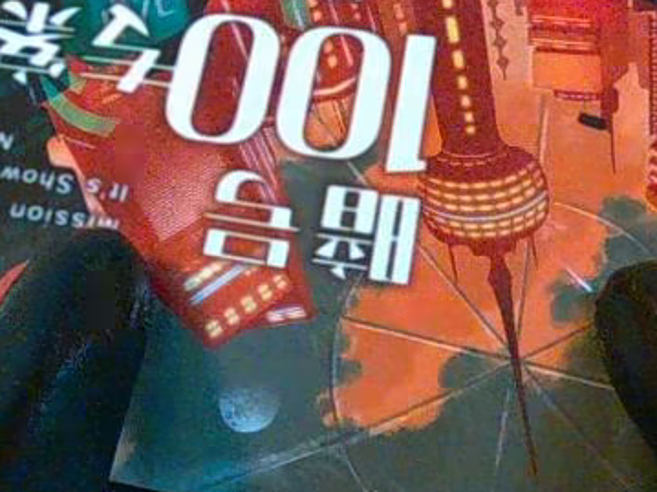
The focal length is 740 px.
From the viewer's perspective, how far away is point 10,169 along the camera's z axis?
0.11m

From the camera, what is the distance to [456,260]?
10.7cm

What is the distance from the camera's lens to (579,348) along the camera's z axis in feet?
0.33

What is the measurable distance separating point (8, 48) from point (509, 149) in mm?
83

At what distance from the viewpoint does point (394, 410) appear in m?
0.10

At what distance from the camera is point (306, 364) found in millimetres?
103

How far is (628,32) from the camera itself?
4.54 inches

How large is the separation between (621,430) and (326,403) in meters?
0.04

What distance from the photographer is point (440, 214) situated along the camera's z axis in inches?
4.29

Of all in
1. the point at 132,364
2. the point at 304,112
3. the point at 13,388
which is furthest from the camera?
the point at 304,112

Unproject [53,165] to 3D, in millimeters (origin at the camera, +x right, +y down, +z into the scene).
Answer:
(-42, -12, 113)

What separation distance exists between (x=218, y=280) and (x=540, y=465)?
0.05 metres

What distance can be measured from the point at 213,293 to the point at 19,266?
1.14 inches

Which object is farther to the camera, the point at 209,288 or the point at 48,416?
the point at 209,288

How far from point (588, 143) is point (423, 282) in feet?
0.11

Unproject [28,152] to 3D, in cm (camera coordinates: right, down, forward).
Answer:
(-4.7, -1.4, 11.4)

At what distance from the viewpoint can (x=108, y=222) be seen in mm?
110

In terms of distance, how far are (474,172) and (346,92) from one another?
2.4cm

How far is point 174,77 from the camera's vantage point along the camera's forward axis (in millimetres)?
117

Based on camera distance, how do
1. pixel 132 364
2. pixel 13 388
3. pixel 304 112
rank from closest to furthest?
pixel 13 388
pixel 132 364
pixel 304 112

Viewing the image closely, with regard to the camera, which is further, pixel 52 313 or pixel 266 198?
pixel 266 198

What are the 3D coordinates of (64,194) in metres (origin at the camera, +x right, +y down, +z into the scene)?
(-0.040, -0.008, 0.111)
